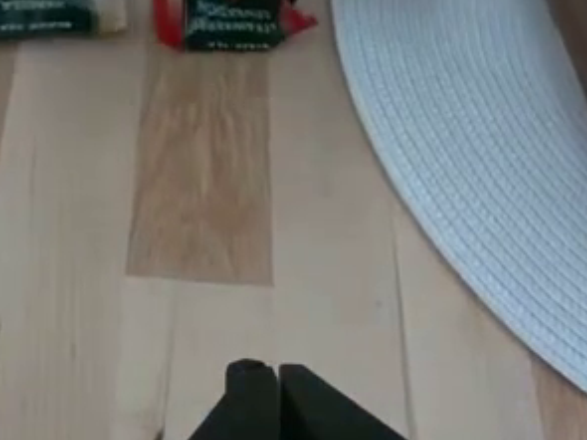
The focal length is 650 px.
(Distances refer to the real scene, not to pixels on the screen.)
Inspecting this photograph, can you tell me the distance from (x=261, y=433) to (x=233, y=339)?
11.8 cm

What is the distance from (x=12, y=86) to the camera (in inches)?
8.36

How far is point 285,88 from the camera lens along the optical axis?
0.25 metres

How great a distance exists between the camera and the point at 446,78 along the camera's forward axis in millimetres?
270

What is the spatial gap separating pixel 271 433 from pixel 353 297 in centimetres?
13.7

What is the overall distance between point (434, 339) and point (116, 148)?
0.12m

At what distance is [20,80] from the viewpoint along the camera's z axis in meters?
0.21

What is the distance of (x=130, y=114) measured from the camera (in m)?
0.22

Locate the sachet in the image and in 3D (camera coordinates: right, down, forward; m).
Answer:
[217,4], at (-0.029, -0.080, 0.246)

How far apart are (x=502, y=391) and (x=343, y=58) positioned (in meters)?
0.14

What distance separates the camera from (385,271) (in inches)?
8.65

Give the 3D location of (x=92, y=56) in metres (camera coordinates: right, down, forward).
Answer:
(-0.072, -0.058, 0.228)

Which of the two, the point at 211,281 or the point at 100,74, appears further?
the point at 100,74

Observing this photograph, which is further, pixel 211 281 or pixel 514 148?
pixel 514 148

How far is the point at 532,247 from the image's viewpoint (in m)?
0.24

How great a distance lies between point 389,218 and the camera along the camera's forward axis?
23.1 centimetres

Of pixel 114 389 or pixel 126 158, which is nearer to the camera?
pixel 114 389

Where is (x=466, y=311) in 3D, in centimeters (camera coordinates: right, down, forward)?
(5.7, 3.1, 22.2)
